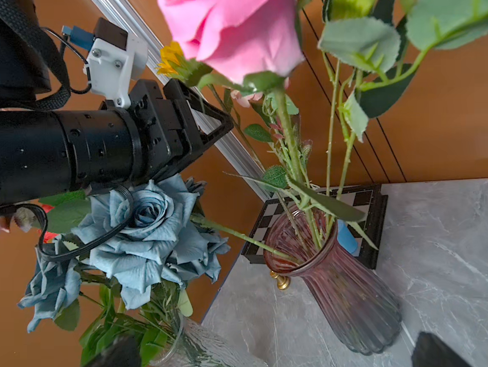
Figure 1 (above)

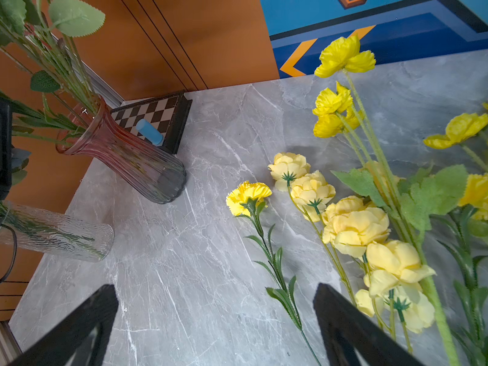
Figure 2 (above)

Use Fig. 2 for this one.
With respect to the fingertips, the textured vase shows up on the left side of the frame.
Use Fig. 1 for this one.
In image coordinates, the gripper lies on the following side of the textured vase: left.
